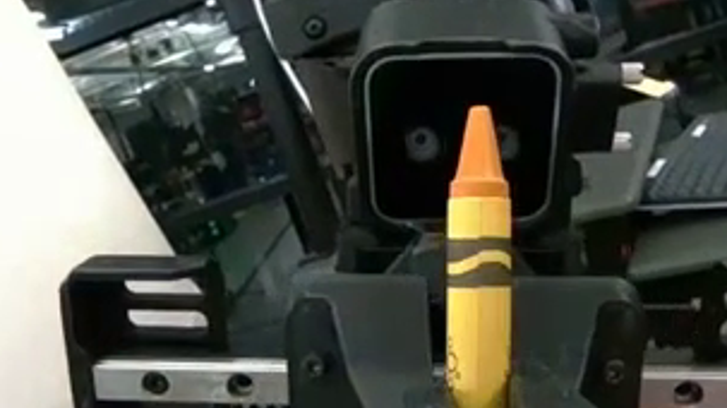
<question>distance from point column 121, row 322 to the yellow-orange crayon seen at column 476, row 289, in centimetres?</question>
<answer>12.1 centimetres or so.</answer>
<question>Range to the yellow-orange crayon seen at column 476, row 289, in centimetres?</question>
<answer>Its depth is about 9.7 centimetres.</answer>
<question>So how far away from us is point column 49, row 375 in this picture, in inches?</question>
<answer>Looks like 11.6 inches.</answer>
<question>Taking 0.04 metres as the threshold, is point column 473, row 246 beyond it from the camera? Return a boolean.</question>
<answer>true</answer>
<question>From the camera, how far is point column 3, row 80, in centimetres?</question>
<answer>Approximately 32.5 centimetres.</answer>
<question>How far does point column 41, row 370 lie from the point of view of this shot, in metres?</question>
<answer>The depth is 0.293 metres.</answer>
